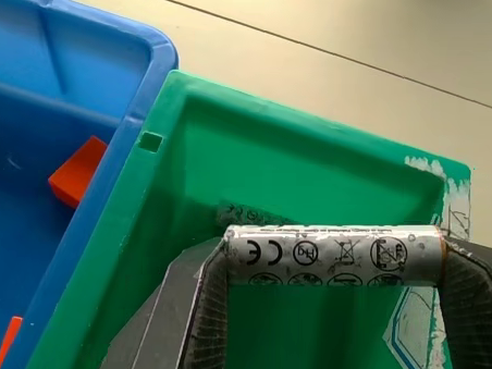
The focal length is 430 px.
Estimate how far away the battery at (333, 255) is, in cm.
9.6
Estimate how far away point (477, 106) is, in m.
0.297
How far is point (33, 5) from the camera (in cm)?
16.4
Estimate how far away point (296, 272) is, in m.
0.095
